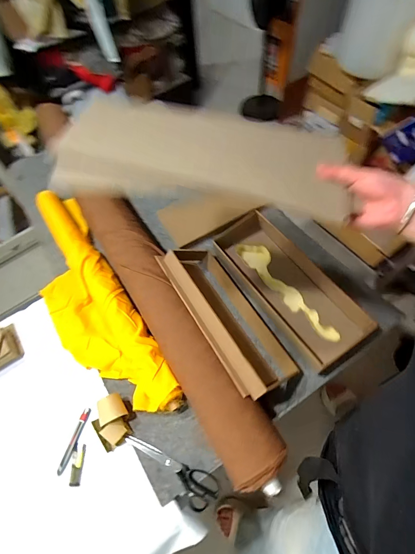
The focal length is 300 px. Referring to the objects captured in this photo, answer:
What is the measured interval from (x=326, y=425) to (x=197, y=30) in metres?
2.594

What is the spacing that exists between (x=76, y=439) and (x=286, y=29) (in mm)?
2613

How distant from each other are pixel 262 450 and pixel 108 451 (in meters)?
0.351

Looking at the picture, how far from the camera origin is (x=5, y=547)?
0.613 metres

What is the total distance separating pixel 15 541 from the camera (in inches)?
24.26

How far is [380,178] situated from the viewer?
397 mm

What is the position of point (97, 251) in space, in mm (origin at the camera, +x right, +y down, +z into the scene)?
(-343, -81, 934)

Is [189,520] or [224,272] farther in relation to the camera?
[224,272]

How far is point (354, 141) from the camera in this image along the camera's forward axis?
1.338 metres

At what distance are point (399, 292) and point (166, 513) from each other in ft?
4.789

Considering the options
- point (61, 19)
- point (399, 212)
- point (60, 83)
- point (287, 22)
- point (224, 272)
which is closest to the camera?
point (399, 212)

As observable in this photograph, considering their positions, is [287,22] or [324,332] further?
[287,22]

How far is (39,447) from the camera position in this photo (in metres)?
0.696

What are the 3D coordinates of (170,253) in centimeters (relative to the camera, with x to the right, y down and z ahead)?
(-9.7, -6.1, 78.1)

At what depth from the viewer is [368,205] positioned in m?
0.416

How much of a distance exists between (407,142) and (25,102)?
2.066 metres

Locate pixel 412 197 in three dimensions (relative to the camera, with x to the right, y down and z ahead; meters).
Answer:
(0.266, -0.103, 0.387)

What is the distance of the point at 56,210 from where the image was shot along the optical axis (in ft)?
3.103

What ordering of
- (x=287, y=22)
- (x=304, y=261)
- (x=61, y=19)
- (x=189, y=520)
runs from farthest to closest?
(x=287, y=22), (x=61, y=19), (x=304, y=261), (x=189, y=520)

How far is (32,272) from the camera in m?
1.999

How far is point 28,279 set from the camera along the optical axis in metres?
1.998

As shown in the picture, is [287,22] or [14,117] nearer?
[14,117]

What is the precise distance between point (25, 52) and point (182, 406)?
76.03 inches
